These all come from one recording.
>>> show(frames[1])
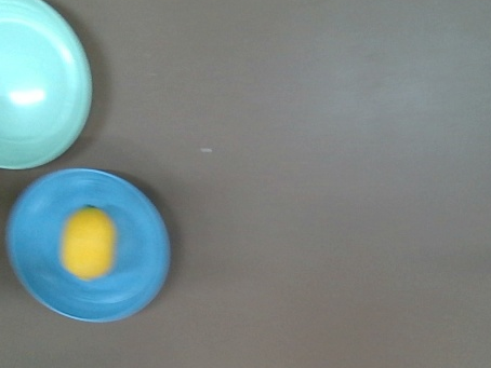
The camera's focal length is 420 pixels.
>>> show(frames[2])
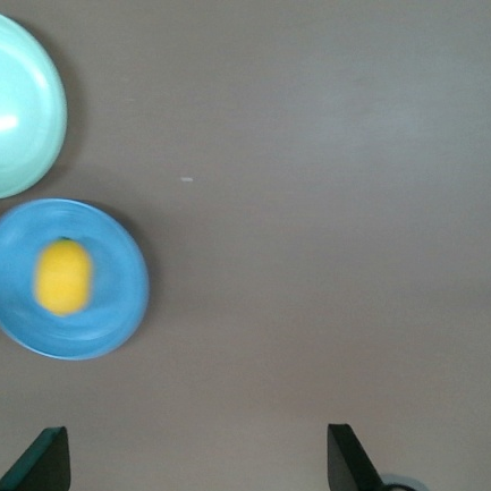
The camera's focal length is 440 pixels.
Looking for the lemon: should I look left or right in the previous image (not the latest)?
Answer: left
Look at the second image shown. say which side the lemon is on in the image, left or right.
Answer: left
